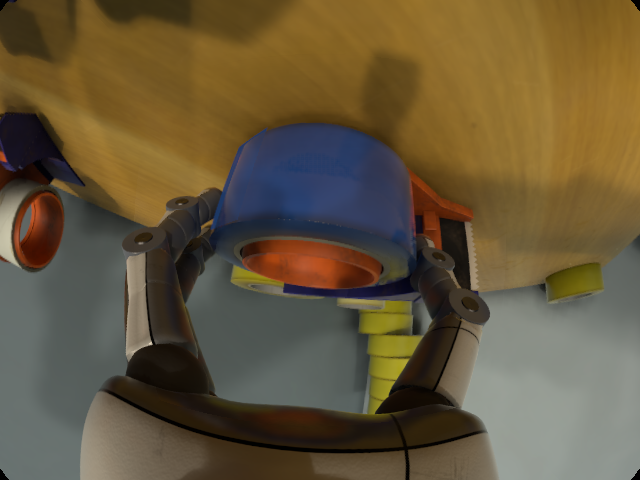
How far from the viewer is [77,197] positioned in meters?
0.20

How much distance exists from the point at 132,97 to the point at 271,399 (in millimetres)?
468

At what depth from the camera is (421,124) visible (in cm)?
9.3

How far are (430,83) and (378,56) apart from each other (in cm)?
2.4

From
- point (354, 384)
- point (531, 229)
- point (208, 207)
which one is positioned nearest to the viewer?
point (208, 207)

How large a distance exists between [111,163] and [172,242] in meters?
0.15

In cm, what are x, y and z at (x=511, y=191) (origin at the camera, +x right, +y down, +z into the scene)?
(12.9, -3.3, 12.1)

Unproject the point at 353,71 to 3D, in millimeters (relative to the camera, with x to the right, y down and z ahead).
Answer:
(13, -64, 74)

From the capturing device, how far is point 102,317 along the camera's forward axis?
0.21 metres

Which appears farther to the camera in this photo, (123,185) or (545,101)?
(123,185)

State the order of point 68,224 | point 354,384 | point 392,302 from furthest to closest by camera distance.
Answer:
point 354,384, point 392,302, point 68,224

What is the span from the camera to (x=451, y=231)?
152mm

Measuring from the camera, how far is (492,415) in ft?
1.03

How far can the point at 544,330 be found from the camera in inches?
12.22

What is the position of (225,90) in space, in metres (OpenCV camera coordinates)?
(-0.042, -0.067, 0.085)

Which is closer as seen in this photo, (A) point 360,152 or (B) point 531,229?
(A) point 360,152

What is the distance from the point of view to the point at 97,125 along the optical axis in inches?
3.71

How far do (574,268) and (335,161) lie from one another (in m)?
0.45

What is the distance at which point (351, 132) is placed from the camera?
9.2 centimetres

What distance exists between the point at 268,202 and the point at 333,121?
53 millimetres

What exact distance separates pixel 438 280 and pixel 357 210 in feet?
0.16

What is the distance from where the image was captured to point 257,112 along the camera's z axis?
0.10 m

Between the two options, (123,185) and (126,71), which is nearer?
(126,71)
